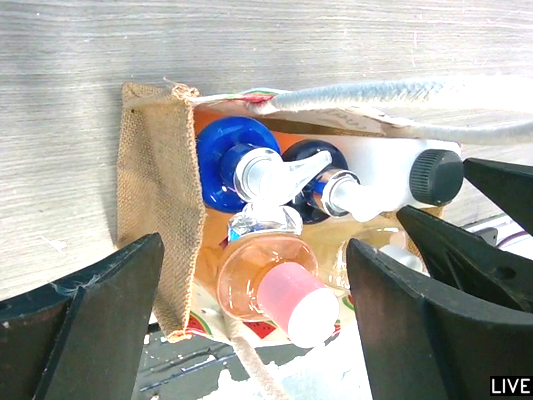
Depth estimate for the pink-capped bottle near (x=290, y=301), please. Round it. Around 16 cm
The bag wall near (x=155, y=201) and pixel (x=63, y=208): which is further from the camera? Pixel (x=63, y=208)
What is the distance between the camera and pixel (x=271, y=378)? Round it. Around 19 cm
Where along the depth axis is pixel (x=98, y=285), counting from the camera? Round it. Around 9 cm
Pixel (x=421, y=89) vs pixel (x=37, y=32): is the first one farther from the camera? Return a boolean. False
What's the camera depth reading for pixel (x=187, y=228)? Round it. Around 19 cm
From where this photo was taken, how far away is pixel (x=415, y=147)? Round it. Around 23 cm
